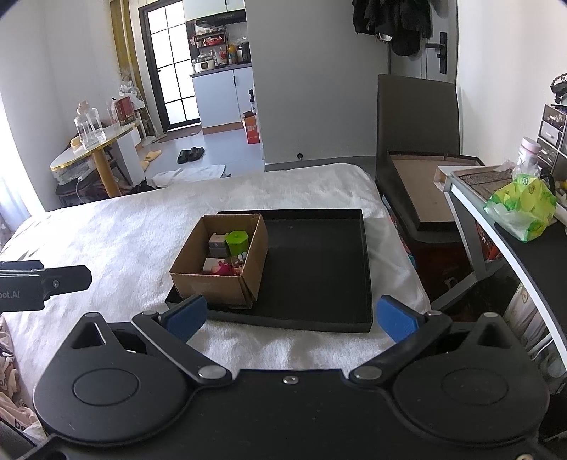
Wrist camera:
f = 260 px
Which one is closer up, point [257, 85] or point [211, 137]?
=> Point [257, 85].
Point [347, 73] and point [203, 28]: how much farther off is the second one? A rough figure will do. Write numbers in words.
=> Eighty-one centimetres.
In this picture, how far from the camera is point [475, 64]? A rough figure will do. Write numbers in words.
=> Sixty-four centimetres.
